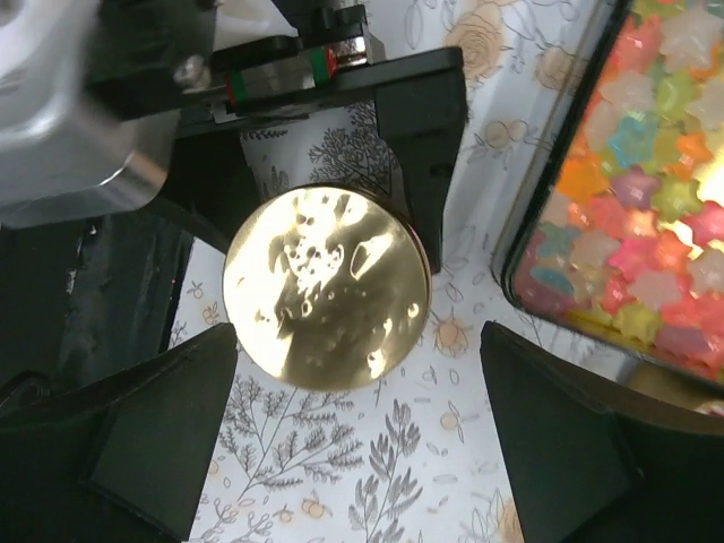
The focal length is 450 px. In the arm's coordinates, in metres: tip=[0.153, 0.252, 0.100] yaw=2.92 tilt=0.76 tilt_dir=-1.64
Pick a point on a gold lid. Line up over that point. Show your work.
Gold lid: pixel (328, 272)
Going straight down, the gripper lands at: (368, 318)
Offset right in the image ≈ -0.015 m
Offset up in the image ≈ 0.017 m
Image right, in the arm's axes = (cos(yaw), sin(yaw)) = (cos(2.92), sin(2.92)) = (-0.976, 0.220)
Image up, in the arm's axes = (-sin(yaw), cos(yaw)) = (-0.220, -0.976)
Move = offset right * image right + offset up * image up = -0.015 * (-0.976, 0.220) + 0.017 * (-0.220, -0.976) = (0.011, -0.020) m
Goal = tip + move = (0.153, 0.252) + (0.011, -0.020) = (0.164, 0.232) m
Length of the move = sqrt(0.011^2 + (-0.020)^2) = 0.023 m
Already lined up (within 0.02 m)? 0.023 >= 0.02, so no
